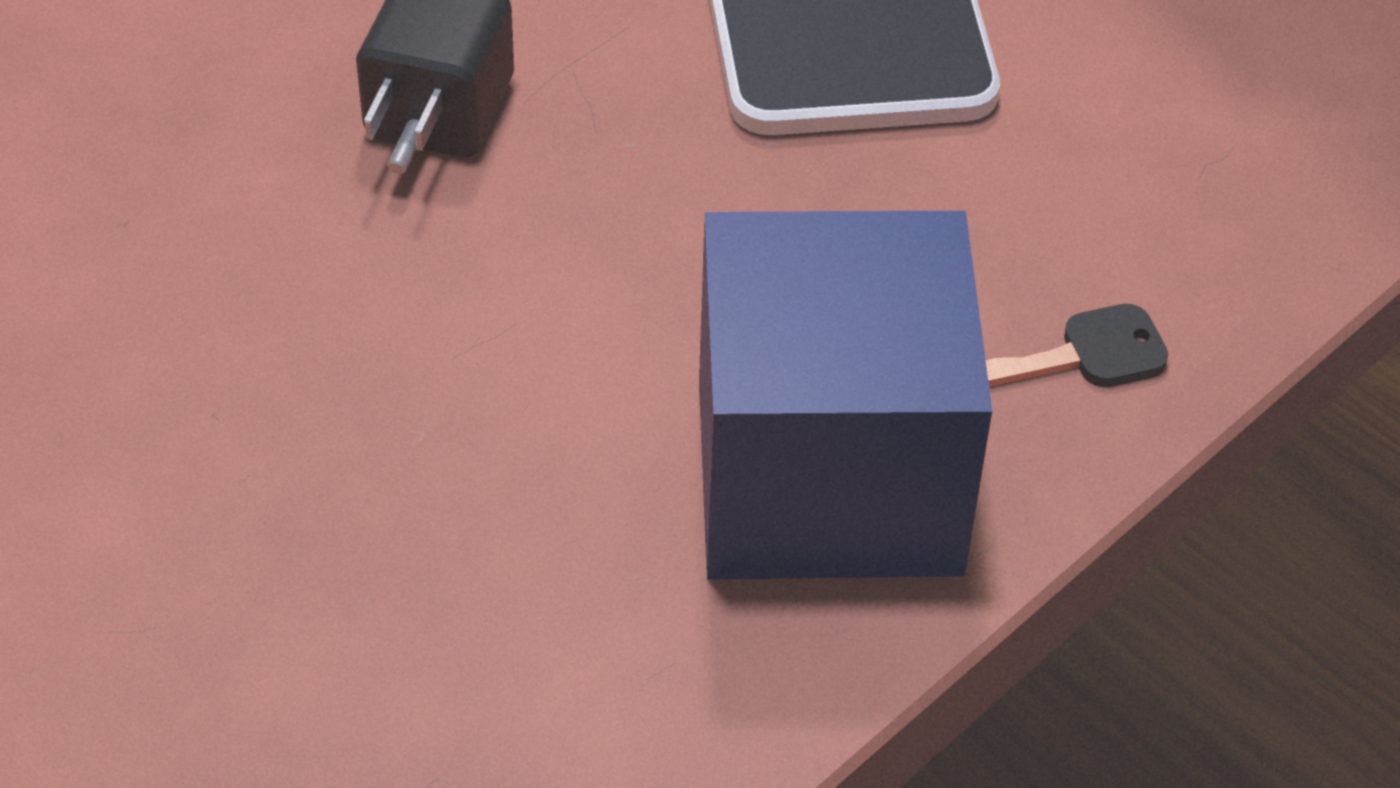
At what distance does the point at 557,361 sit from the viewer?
616 millimetres

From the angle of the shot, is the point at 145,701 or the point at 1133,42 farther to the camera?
the point at 1133,42

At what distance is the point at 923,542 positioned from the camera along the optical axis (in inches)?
22.38

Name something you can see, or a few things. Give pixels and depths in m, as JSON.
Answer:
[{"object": "cube", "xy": [840, 394], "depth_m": 0.537}, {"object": "key", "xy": [1095, 350], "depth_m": 0.617}]

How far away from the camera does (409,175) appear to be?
654 mm

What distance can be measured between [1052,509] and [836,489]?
6.3 centimetres

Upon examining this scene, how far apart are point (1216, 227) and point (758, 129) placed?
0.380ft

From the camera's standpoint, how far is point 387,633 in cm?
56.5

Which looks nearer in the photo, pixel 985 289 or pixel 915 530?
pixel 915 530

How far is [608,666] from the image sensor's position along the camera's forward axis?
1.841 feet

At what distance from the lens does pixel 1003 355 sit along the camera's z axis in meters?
0.620

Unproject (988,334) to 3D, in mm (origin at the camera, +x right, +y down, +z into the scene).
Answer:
(68, -14, 624)

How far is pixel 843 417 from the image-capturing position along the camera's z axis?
1.756 ft

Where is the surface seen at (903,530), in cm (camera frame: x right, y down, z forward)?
(4.4, 2.9, 56.5)

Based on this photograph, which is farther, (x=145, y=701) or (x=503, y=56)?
(x=503, y=56)

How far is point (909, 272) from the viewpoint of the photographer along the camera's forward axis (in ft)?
1.835

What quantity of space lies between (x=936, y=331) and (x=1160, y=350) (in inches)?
3.56

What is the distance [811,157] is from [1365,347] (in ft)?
0.471
